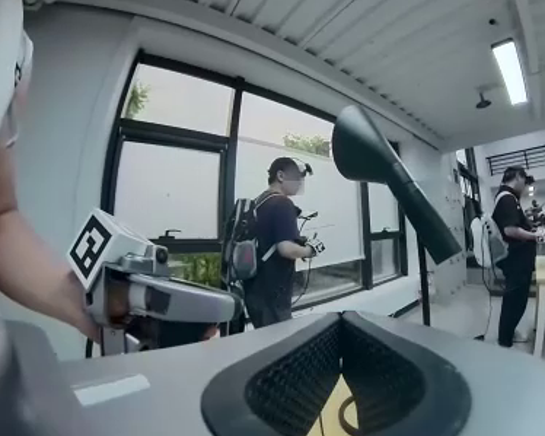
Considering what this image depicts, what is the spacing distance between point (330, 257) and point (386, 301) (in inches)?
34.26

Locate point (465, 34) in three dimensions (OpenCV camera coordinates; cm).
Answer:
(161.7, -171.3, 109.3)

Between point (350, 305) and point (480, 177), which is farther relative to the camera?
point (480, 177)

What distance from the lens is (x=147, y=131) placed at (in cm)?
163.9

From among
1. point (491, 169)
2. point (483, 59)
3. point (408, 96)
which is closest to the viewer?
point (483, 59)

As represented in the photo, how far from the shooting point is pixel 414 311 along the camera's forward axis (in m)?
2.359

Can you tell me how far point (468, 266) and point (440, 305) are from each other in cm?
144.3

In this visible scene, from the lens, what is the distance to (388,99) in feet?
7.996

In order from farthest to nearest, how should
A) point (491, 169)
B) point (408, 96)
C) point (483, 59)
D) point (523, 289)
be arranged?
point (491, 169) → point (408, 96) → point (483, 59) → point (523, 289)

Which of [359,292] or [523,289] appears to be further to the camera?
[359,292]

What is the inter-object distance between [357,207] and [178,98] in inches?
89.43

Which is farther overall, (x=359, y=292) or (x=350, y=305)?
(x=359, y=292)

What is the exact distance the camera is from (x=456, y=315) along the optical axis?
1.901 metres

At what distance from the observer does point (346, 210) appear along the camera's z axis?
2.547m

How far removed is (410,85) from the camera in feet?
6.710

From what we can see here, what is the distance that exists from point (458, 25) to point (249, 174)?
7.769 ft

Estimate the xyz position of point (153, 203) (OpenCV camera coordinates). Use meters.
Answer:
(-0.905, -0.100, 1.679)

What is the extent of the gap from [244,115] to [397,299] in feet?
8.897

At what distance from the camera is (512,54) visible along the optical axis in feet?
2.612

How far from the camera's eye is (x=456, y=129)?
2.795m

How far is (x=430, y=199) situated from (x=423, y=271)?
3.031 m

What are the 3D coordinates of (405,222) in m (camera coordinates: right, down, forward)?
(1.990, 0.089, 2.916)

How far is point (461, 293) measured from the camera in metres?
2.456
